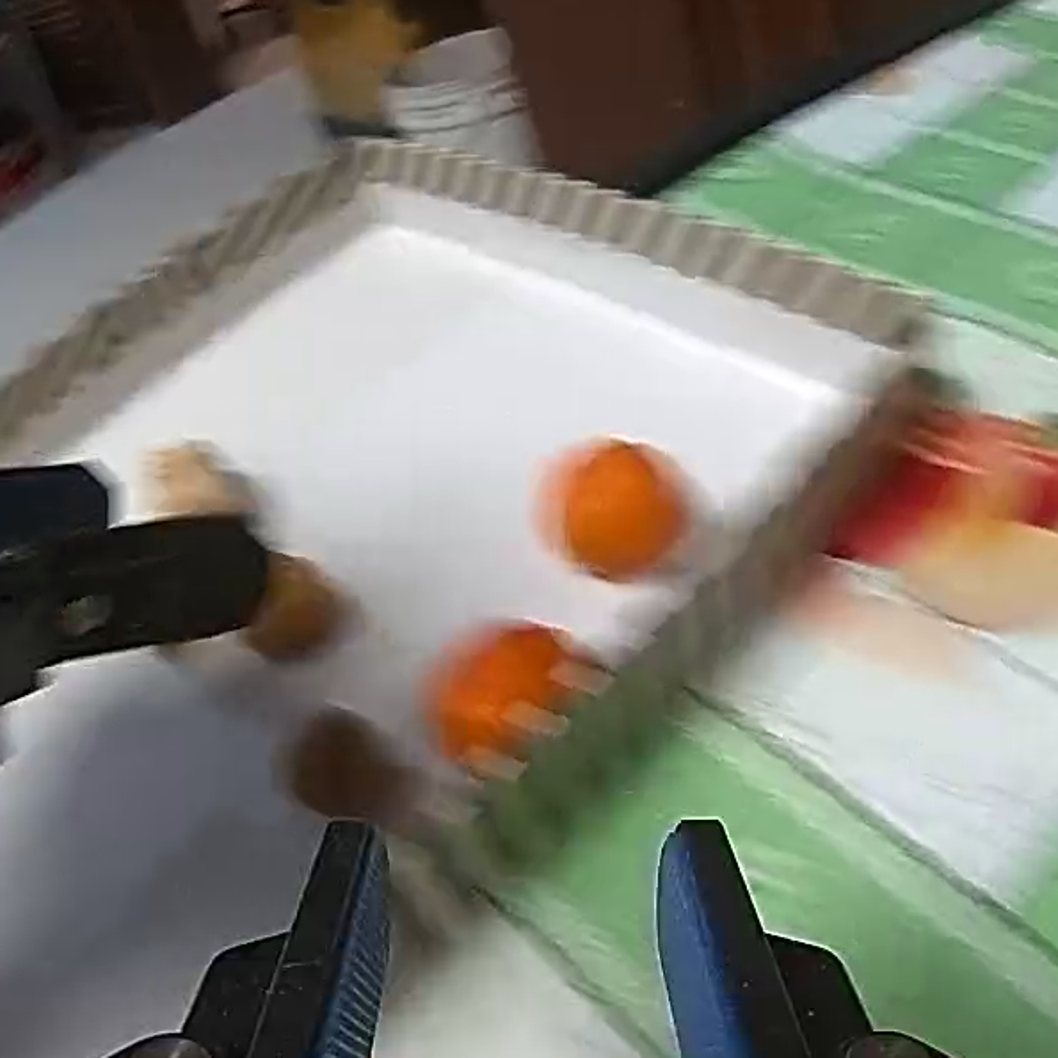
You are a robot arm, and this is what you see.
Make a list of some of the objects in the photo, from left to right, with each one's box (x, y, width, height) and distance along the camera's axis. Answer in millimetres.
- white bucket: [382, 28, 159, 139], 1750 mm
- orange fruit: [429, 624, 161, 144], 198 mm
- orange fruit: [544, 441, 146, 140], 235 mm

